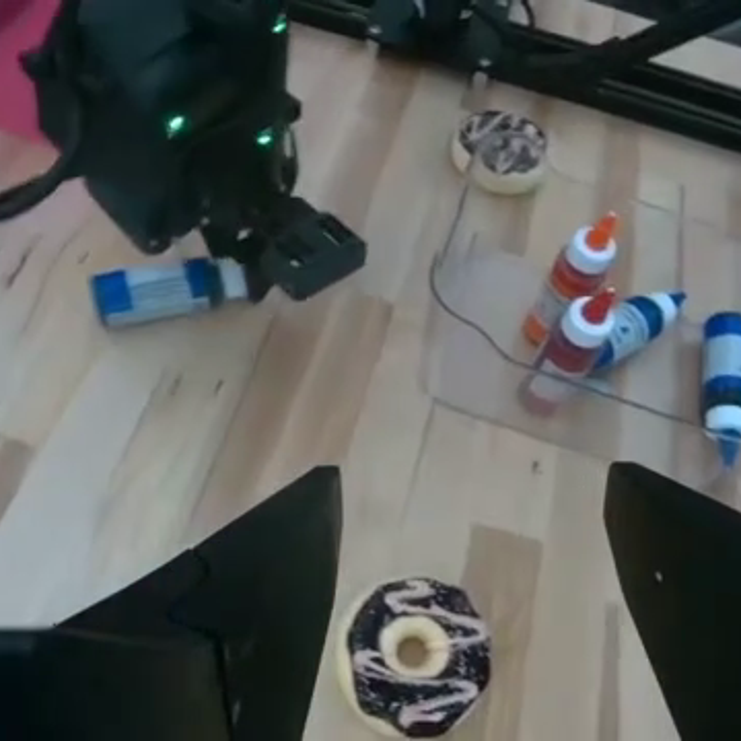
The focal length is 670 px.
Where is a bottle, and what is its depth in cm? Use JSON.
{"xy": [167, 293], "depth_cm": 43.0}
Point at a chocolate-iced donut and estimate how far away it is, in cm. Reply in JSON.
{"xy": [416, 657], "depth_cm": 34.7}
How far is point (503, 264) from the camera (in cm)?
53.3
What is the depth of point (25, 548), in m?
0.37
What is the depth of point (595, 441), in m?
0.46
